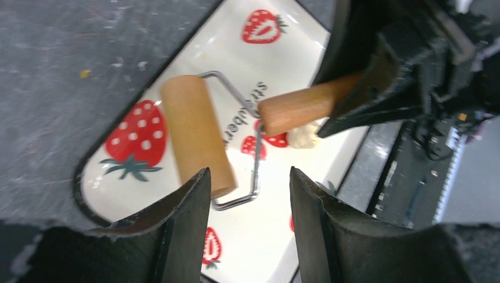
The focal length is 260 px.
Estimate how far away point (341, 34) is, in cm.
16.2
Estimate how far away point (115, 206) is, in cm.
25.5
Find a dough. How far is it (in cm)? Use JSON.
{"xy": [302, 138], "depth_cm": 31.1}
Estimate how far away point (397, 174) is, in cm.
39.5
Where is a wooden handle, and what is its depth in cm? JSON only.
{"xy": [186, 101], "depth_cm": 19.6}
